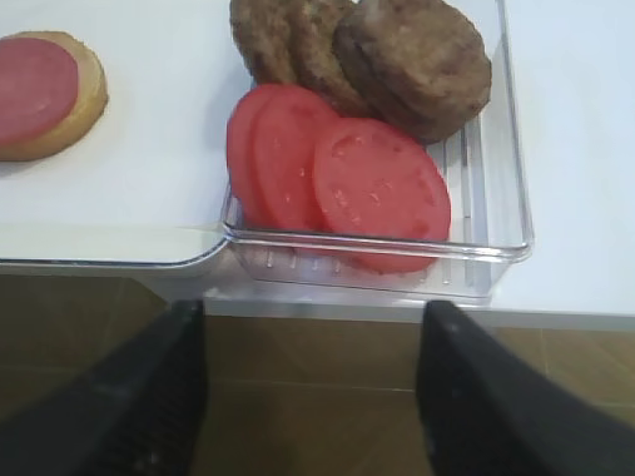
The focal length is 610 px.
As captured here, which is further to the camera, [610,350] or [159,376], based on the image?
[610,350]

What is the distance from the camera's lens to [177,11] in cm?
41.7

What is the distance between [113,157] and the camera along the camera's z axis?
0.346 meters

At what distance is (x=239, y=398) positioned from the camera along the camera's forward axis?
1102 mm

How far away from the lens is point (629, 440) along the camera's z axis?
70 mm

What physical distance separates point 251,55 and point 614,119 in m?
0.213

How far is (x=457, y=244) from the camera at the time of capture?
278 mm

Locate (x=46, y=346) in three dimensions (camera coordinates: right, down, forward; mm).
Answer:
(-506, 202, 1156)

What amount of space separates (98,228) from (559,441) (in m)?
0.279

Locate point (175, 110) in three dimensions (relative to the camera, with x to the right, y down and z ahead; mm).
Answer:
(-85, -76, 365)

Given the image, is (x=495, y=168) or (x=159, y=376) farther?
(x=495, y=168)

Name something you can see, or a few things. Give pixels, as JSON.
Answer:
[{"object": "clear bin", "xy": [510, 125]}]

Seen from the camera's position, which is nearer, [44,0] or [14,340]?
[44,0]

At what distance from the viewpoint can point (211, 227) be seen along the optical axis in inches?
12.08

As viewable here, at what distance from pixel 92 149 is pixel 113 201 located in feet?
0.137

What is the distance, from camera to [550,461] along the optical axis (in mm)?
64

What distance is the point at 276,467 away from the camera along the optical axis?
1033 millimetres

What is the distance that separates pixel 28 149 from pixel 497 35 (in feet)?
0.964
